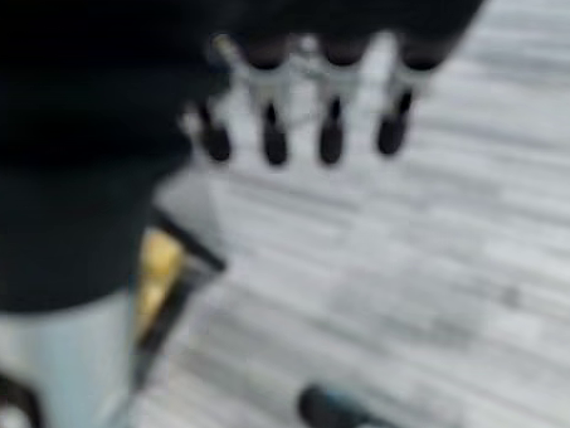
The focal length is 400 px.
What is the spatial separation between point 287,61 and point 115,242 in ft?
0.287

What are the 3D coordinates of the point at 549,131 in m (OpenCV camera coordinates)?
(0.483, -0.150, 0.707)

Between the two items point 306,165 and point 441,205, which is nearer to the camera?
point 441,205

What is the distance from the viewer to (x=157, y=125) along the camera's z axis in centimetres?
7.5

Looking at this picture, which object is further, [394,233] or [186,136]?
[394,233]

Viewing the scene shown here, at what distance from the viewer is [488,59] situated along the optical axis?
0.831 m

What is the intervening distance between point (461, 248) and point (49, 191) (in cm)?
67.4

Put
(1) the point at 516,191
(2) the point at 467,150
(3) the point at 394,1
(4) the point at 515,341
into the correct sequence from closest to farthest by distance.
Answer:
(3) the point at 394,1 < (4) the point at 515,341 < (1) the point at 516,191 < (2) the point at 467,150

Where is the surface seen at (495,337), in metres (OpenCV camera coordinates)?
(0.316, 0.187, 0.573)

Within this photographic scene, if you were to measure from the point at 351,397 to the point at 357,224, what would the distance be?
29.9cm

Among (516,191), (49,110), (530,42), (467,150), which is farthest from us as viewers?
(530,42)

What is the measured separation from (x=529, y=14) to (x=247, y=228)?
2.510ft

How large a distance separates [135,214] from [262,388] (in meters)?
0.624

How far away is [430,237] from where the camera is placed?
67.8 cm

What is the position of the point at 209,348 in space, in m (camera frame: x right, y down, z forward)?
(-0.133, 0.238, 0.704)

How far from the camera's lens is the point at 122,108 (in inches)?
2.73

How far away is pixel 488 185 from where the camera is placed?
2.274 feet

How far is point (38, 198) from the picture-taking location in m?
0.074

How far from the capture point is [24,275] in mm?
86

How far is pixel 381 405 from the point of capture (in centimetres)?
57.5

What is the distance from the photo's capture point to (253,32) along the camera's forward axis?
11.3 centimetres

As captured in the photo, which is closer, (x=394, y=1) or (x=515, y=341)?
(x=394, y=1)

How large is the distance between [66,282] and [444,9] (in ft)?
0.354
